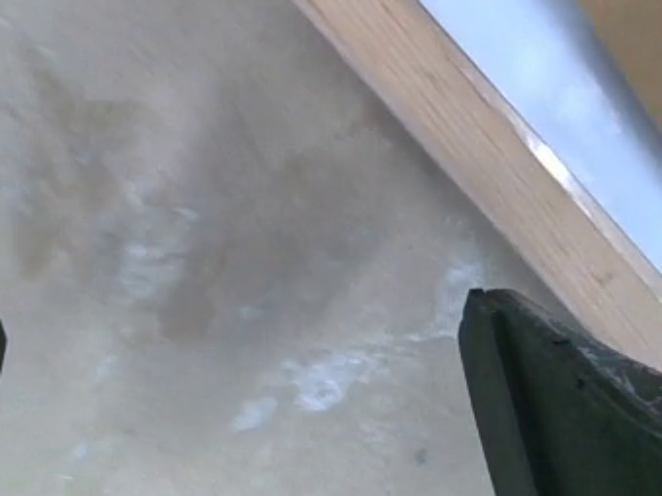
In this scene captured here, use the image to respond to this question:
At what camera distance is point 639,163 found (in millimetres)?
184

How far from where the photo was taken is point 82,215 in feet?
0.597

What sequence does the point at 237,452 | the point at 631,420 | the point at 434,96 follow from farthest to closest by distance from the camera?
1. the point at 237,452
2. the point at 434,96
3. the point at 631,420

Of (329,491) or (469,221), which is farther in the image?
(329,491)

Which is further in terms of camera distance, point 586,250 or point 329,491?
point 329,491

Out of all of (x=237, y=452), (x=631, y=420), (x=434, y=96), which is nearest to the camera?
(x=631, y=420)

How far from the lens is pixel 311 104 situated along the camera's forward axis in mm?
176

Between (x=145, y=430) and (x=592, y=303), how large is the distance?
108 mm

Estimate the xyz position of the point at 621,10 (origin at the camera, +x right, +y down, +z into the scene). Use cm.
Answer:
(6.0, -4.9, 17.3)

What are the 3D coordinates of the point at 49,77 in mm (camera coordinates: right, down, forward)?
(-59, -36, 171)

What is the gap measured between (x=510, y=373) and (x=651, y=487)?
4.8cm

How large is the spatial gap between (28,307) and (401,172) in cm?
8.9

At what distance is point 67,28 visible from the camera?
0.168 meters

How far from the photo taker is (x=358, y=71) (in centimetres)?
17.2

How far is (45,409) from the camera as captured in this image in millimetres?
198

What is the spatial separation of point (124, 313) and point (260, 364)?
0.110 feet

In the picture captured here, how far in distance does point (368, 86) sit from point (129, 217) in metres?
0.059

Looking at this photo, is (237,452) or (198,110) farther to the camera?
(237,452)

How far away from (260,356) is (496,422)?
0.065 m

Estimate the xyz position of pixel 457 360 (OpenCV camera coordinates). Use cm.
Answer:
(2.9, 2.5, 19.9)

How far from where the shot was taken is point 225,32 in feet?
0.556

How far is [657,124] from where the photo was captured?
182mm

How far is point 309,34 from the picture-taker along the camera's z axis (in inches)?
6.72
